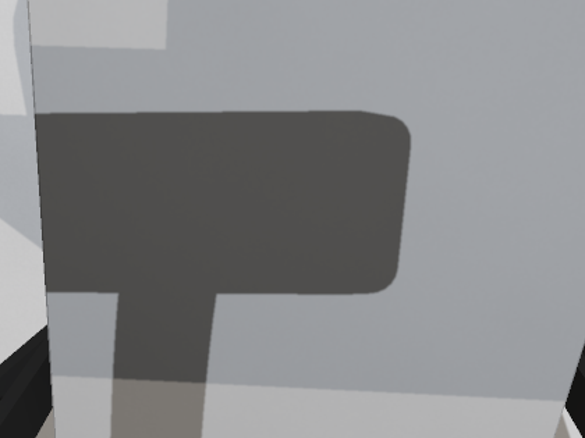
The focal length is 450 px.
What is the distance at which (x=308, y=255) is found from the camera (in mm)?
76

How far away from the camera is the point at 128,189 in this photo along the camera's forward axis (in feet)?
0.248

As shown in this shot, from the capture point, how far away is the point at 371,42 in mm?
65

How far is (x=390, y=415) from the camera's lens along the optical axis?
0.084m

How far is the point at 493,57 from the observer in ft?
0.211

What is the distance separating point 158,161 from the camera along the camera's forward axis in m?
0.074

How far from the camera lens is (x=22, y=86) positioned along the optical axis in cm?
11.1

